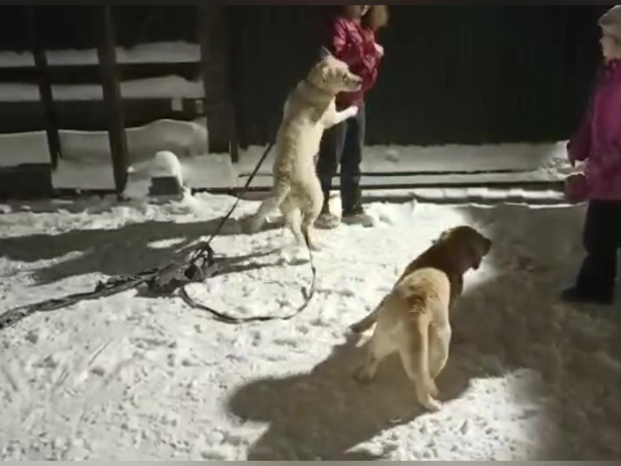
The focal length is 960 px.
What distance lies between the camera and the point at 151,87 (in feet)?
9.04

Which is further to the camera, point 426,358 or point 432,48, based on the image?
point 432,48

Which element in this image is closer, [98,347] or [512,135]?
[98,347]

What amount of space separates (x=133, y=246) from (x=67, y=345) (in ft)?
1.67

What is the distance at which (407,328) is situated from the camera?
153 cm

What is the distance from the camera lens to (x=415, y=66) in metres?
2.84

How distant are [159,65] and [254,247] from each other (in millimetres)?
731

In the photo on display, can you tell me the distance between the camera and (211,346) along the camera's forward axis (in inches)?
73.7

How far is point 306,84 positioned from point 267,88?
2.32 feet

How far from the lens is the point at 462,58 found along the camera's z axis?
2.83 meters

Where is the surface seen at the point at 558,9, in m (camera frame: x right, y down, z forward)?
(0.73, -0.66, 2.79)

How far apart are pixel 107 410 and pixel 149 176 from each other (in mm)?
1088

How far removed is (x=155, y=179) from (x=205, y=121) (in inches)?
10.5

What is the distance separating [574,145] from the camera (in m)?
1.93

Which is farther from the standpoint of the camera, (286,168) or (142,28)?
(142,28)

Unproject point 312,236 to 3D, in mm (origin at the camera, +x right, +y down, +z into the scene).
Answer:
(6, 8, 2327)

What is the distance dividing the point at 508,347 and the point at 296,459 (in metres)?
0.53

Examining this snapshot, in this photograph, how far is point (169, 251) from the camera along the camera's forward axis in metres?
2.32

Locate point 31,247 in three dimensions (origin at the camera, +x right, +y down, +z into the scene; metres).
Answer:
(-0.69, 0.03, 2.38)

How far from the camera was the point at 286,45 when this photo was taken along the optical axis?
9.11 ft

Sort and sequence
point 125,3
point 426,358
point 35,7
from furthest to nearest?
point 35,7, point 426,358, point 125,3

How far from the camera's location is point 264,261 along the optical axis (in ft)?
7.31

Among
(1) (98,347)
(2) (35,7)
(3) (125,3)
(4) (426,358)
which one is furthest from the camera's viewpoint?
(2) (35,7)
